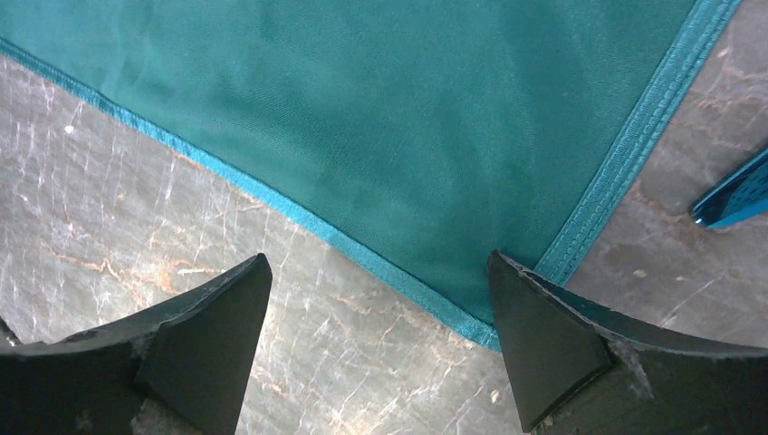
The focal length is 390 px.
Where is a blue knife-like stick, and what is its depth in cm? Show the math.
Position in the image: (734, 199)
Edge pixels: (726, 178), (754, 215)
Span in the image = sqrt((754 - 726)^2 + (215 - 178)^2) = 46 px
Actual span ≈ 1.4 cm
Distance = focal length * actual span / span in the image = 390 * 1.4 / 46 = 11.9 cm
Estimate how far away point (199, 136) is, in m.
0.194
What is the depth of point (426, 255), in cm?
16.3
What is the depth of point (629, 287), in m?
0.139
